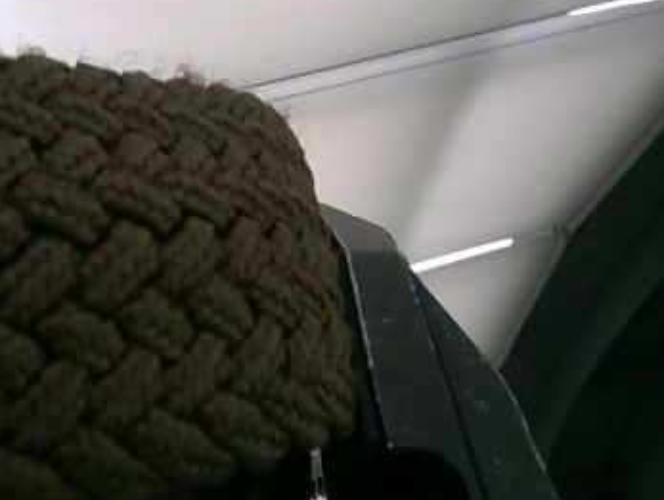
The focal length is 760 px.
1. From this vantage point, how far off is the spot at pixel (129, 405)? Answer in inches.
2.3 in.
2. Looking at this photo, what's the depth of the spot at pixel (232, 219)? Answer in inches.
2.6 in.
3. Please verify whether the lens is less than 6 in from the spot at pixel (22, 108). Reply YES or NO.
YES.
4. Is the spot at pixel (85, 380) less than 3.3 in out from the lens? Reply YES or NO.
YES.
